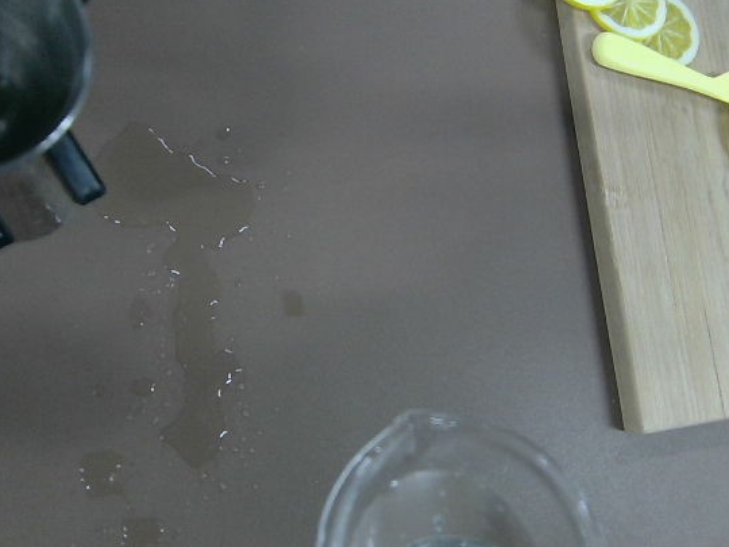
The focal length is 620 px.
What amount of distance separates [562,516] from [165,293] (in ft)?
0.838

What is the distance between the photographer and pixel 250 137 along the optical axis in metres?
0.346

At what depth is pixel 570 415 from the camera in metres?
0.373

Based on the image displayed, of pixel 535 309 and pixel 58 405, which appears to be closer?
pixel 58 405

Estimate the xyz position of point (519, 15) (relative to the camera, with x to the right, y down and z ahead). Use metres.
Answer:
(0.103, -0.172, 0.409)

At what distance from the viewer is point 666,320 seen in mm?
382

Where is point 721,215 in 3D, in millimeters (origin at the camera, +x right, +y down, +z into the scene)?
(238, -39, 408)

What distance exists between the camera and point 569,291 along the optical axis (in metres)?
0.386

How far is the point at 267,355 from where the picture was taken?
0.330m

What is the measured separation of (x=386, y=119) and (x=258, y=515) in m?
0.229

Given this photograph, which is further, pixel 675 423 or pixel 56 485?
pixel 675 423

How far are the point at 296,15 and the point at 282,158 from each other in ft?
0.290

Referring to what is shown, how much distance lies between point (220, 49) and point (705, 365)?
348 millimetres

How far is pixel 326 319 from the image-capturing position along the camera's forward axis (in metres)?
0.341

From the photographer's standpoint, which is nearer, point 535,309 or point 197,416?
point 197,416

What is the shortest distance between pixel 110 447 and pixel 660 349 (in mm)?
314

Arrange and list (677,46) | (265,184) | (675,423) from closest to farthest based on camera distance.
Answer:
(265,184), (675,423), (677,46)

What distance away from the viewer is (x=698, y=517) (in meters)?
0.386

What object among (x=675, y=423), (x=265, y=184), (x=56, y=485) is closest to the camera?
(x=56, y=485)

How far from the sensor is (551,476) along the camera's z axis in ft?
1.185

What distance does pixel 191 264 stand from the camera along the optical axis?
32.6 cm

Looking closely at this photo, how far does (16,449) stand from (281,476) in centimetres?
12.3

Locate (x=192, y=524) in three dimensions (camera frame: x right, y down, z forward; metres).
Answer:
(-0.083, 0.122, 0.307)
